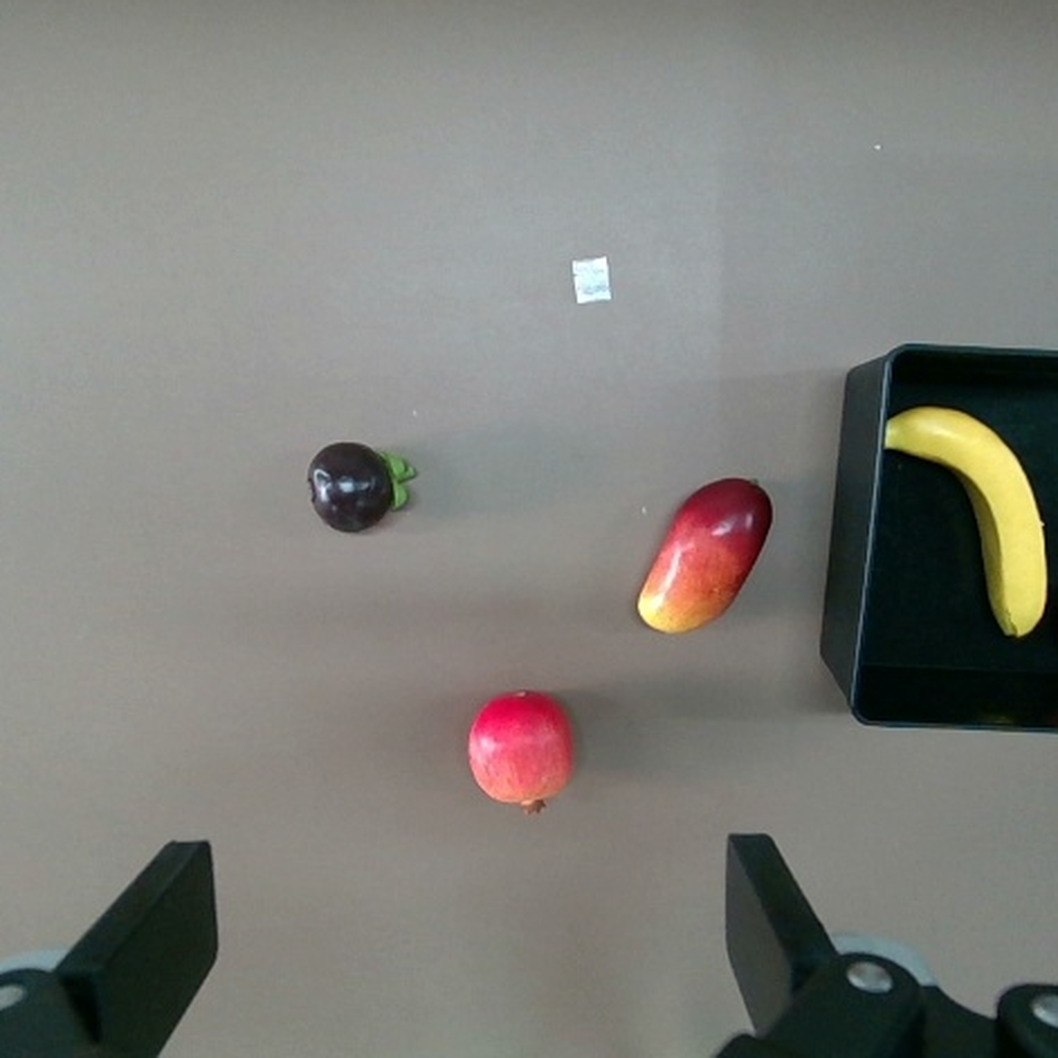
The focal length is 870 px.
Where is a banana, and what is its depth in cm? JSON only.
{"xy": [940, 434], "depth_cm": 58.7}
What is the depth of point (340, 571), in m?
0.649
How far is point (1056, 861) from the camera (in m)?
0.674
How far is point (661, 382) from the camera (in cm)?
62.3
